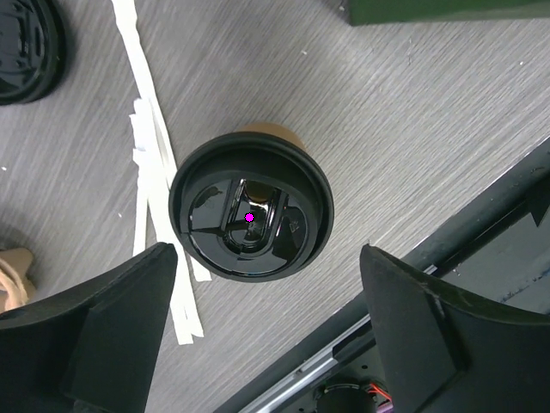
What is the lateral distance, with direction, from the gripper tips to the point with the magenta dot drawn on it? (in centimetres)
left: 0.9 cm
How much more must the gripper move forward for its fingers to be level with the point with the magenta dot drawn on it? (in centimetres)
2.2 cm
